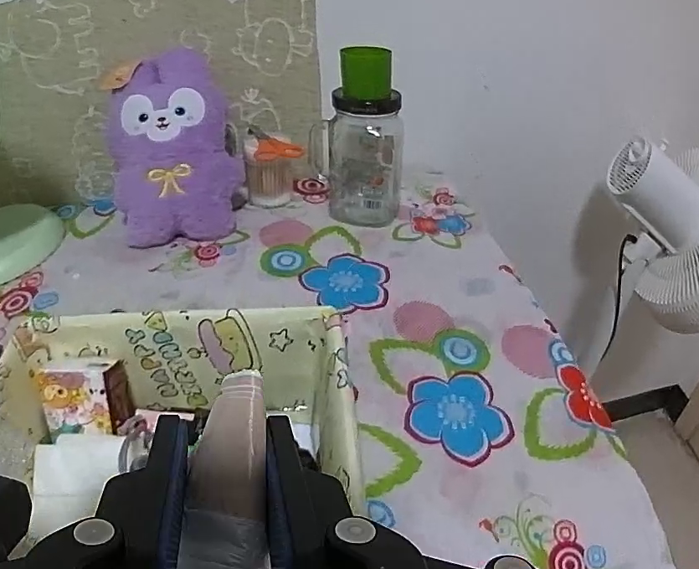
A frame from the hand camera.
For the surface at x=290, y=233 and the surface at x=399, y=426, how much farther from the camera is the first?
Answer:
The surface at x=290, y=233 is farther by 201 millimetres.
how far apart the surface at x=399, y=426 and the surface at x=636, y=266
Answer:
Best guess: 528 millimetres.
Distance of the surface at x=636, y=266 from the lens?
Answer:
Depth: 677 millimetres.
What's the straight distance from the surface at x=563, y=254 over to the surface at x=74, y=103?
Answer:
About 787 millimetres apart.
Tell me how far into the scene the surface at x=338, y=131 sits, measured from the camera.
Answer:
517 millimetres, roughly.
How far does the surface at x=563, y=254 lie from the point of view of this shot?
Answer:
Somewhere near 847 millimetres.
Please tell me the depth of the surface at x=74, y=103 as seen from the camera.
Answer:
It's about 539 millimetres away.
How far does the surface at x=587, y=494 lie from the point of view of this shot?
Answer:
It's about 305 millimetres away.
